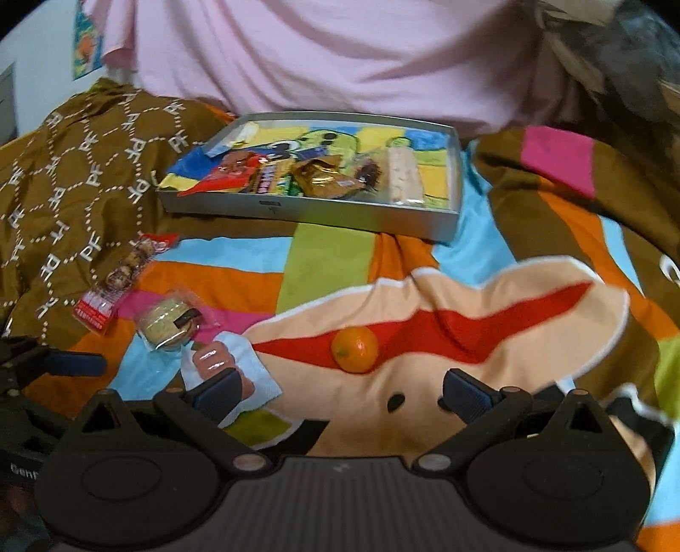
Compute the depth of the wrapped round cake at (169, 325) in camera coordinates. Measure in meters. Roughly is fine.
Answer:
The camera is 0.24 m from the wrapped round cake at (169, 325).
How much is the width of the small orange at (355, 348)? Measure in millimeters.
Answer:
I'd estimate 36 mm.
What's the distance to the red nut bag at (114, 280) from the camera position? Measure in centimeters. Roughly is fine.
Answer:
The camera is 25 cm from the red nut bag at (114, 280).
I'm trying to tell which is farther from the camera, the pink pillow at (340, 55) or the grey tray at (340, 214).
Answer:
The pink pillow, it's more distant.
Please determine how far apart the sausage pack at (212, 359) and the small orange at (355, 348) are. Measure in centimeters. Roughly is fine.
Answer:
About 11 cm.
